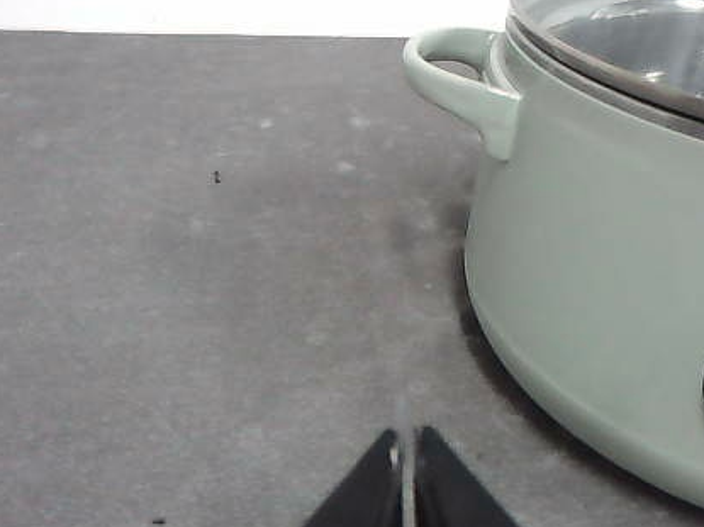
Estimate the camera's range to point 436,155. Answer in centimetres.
50.0 cm.
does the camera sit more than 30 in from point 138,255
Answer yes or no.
No.
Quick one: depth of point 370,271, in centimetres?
38.3 cm.
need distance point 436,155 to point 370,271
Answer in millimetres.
146 mm.
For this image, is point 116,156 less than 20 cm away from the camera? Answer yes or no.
No.
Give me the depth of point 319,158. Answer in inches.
19.5 in.
